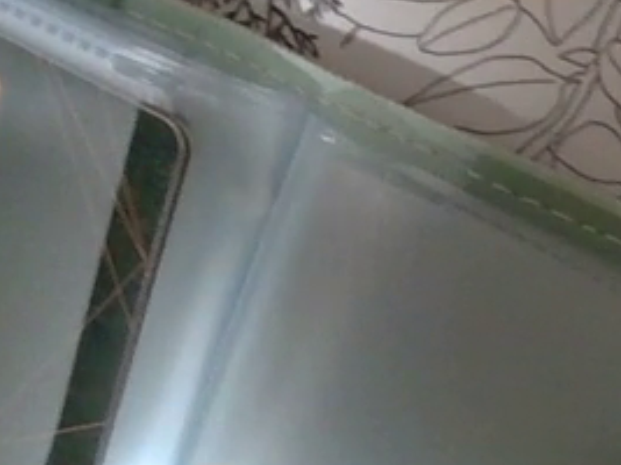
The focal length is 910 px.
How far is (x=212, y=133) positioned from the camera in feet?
0.322

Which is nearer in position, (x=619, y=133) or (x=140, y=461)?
(x=619, y=133)

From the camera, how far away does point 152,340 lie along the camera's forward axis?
0.106 m

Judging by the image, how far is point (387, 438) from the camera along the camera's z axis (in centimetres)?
10.3

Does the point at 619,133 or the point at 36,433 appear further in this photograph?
the point at 36,433

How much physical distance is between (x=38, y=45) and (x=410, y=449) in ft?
0.197

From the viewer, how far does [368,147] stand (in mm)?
97

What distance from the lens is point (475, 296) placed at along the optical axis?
0.317ft

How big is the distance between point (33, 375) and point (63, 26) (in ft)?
0.136

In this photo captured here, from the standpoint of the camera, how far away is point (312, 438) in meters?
0.106

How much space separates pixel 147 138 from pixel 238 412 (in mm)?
33

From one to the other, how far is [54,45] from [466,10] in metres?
0.044

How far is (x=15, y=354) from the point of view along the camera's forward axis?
0.113 meters

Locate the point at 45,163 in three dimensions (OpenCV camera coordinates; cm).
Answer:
(-2.9, -0.8, 10.4)

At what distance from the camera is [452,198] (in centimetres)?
9.5

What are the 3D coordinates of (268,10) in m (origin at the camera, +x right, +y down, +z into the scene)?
(-0.004, -0.025, 0.101)

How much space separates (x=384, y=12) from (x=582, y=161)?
2.6 centimetres

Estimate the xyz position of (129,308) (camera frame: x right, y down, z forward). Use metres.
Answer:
(-0.020, 0.008, 0.106)

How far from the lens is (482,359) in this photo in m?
0.098
